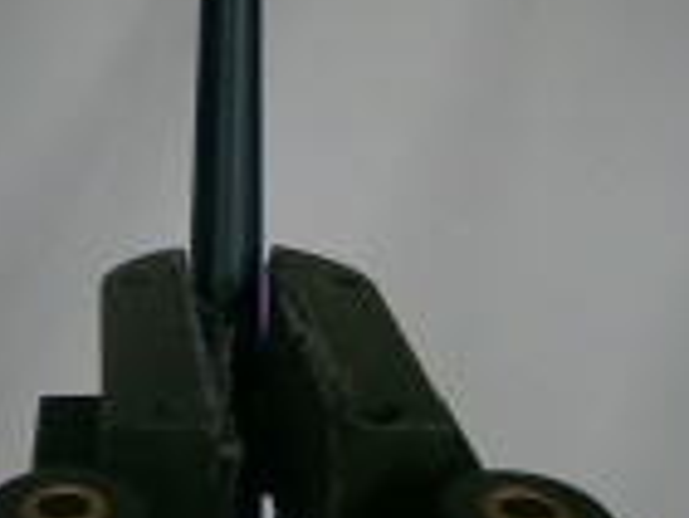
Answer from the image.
Operator: Please verify whether the lens is less than 4 cm from the surface at (188, 432). Yes or no?
Robot: No.
Operator: From the camera, how far is the surface at (403, 183) (cm)? Roughly is fine.
Robot: 26
Operator: How far is the surface at (627, 100) away from the surface at (188, 432) (cm)? Roughly is fine.
Robot: 23
Operator: Please estimate how far the surface at (676, 95) lies from the surface at (75, 295). Measure in cm. Roughly is fine.
Robot: 16
Operator: Please verify whether the lens is less than 50 cm from the surface at (603, 56). Yes or no?
Robot: Yes.
Operator: Let me know the depth of the surface at (75, 295). Measure in cm. Roughly is fine.
Robot: 23
